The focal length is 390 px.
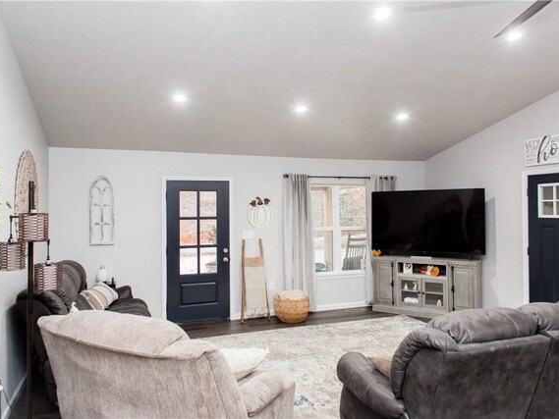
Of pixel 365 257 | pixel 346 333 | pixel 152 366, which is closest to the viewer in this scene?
pixel 152 366

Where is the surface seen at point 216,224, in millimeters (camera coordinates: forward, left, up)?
(5594, 909, -213)

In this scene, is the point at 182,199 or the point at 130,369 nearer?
the point at 130,369

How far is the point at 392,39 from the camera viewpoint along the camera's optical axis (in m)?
3.38

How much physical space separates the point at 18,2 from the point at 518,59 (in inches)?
171

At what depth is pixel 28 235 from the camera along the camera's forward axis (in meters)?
2.32

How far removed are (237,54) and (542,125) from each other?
3.86 metres

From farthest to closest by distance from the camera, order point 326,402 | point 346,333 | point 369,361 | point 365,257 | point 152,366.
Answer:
point 365,257, point 346,333, point 326,402, point 369,361, point 152,366

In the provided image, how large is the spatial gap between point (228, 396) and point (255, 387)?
33 centimetres

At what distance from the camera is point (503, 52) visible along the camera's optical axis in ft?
12.2

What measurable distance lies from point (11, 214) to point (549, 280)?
5610 millimetres

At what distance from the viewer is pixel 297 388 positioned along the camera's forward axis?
130 inches

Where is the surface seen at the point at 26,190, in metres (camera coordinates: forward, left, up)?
(3.48, 2.28, 0.17)

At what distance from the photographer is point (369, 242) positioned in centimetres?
640

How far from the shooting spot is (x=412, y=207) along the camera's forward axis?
591cm

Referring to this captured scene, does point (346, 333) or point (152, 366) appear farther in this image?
point (346, 333)

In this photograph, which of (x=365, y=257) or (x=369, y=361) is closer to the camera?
(x=369, y=361)

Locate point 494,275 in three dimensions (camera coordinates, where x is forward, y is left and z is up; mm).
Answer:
(5461, -3026, -926)

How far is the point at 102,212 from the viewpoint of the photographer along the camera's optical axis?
16.7 feet

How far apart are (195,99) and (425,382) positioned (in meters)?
3.46

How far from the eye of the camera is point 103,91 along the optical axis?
387 cm

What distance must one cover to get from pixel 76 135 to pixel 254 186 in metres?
2.45

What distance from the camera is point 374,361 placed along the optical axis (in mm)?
2301
